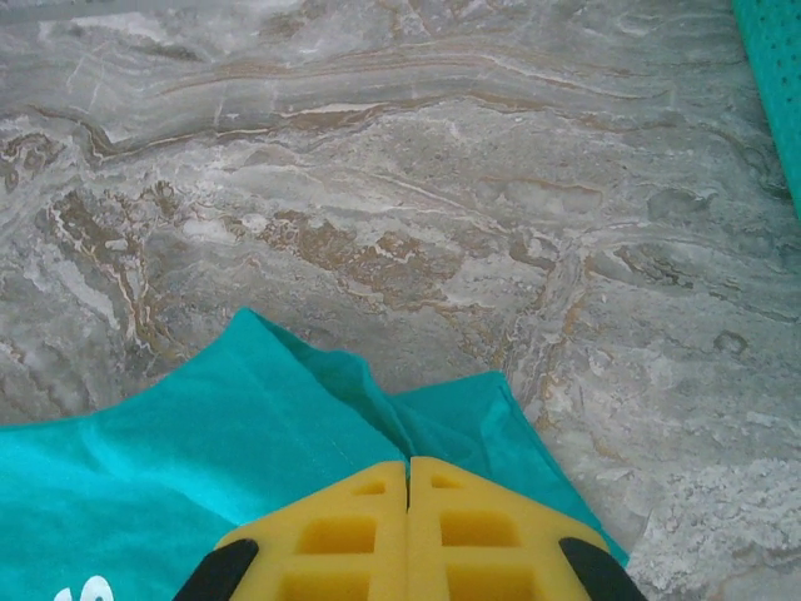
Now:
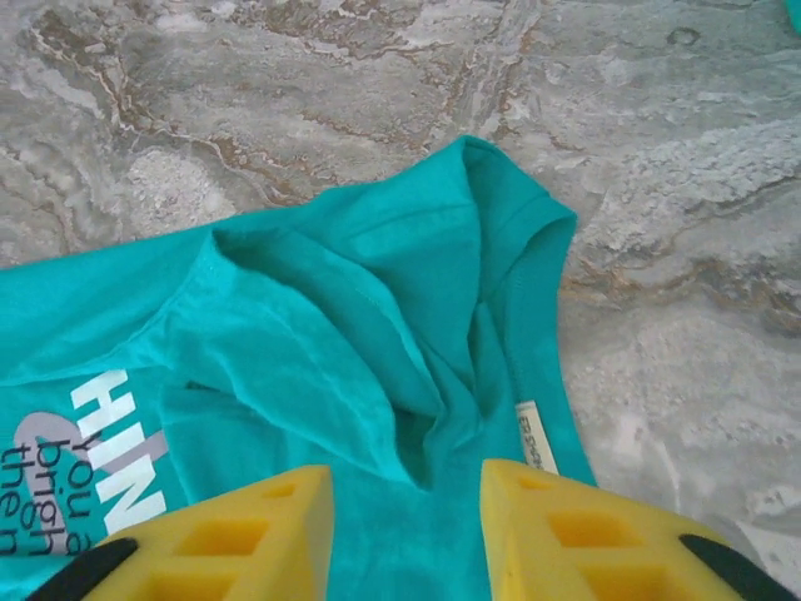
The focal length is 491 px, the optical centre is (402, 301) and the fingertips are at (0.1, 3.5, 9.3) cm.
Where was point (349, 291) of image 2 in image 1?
out of view
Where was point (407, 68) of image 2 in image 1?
[445, 329]
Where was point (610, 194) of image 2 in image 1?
[654, 519]
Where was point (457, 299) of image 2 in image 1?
out of view
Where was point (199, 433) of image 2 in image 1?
out of view
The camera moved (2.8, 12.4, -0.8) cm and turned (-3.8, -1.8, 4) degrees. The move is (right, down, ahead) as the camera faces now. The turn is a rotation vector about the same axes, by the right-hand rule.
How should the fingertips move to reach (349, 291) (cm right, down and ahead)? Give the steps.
Match in image 1: out of view, so can't triangulate
Depth by eye ≈ 21.7 cm
Right of the camera = (x − centre x) × depth ÷ focal length = (349 − 402) × 21.7 ÷ 491 = -2.3 cm
Down from the camera = (y − centre y) × depth ÷ focal length = (291 − 301) × 21.7 ÷ 491 = -0.4 cm
Offset = (right, down, depth) − fingertips = (-2.3, -0.4, 21.7) − (0.1, 3.5, 9.3) = (-2.4, -3.9, 12.4) cm
Between the fingers? no
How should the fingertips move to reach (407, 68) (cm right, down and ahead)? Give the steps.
Match in image 1: (445, 329)
Lens distortion: small
Corrected for the turn = (445, 329) rotated by (3.8, 1.8, -4) degrees = (461, 293)
Disparity in y = 293 − 68 = 225 px
Pixels from centre = 293 − 301 = -8 px
Depth = (focal length × move down − pixels from centre × move ahead) ÷ disparity = (491 × 12.4 − (-8) × (-0.8)) ÷ 225 = (6088.4 − 6.4) ÷ 225 = 6082 ÷ 225 = 27.0 cm
Right of the camera = (x − centre x) × depth ÷ focal length = (407 − 402) × 27.0 ÷ 491 = 0.3 cm
Down from the camera = (y − centre y) × depth ÷ focal length = (68 − 301) × 27.0 ÷ 491 = -12.8 cm
Offset = (right, down, depth) − fingertips = (0.3, -12.8, 27.0) − (0.1, 3.5, 9.3) = (0.2, -16.3, 17.7) cm
Between the fingers? no
